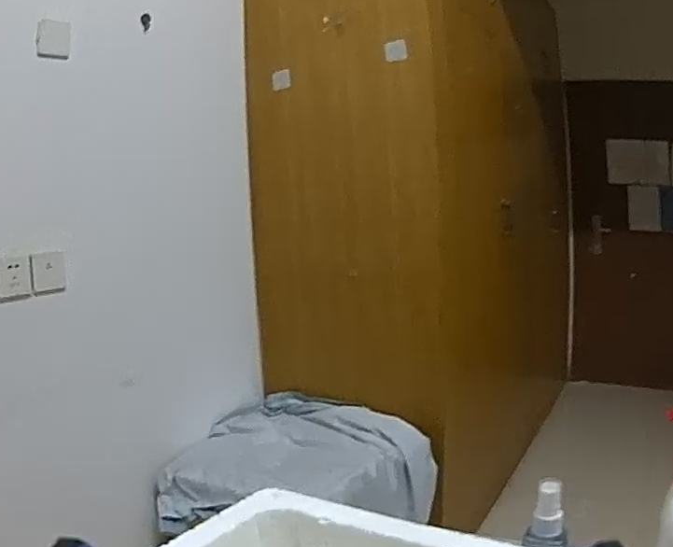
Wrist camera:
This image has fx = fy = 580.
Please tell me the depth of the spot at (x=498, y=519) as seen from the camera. 1.923m
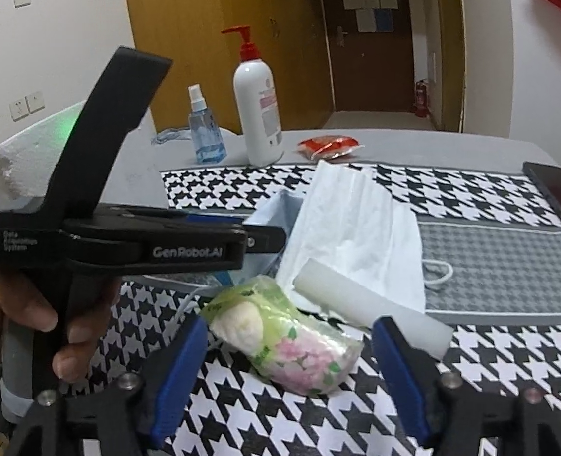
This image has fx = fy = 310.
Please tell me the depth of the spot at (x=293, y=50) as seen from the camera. 2.172m
